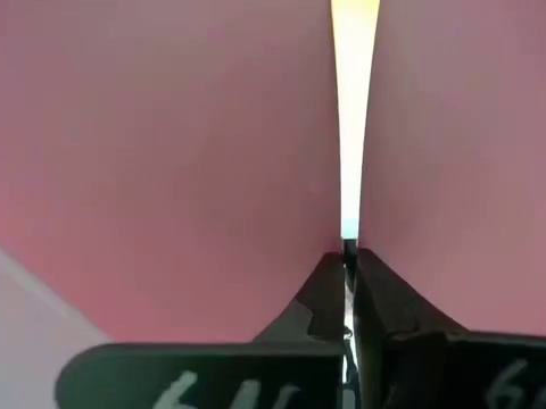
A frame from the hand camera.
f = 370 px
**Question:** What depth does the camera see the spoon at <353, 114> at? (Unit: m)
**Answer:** Measured from the camera, the spoon at <353, 114> is 0.102 m away.

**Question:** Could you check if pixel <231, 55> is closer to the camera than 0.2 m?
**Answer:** Yep

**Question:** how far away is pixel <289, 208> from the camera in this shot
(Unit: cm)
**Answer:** The distance from the camera to pixel <289, 208> is 11.2 cm.

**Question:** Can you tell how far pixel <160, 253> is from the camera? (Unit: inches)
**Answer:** Looking through the camera, pixel <160, 253> is about 4.7 in away.

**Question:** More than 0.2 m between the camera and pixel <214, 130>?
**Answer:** Nope

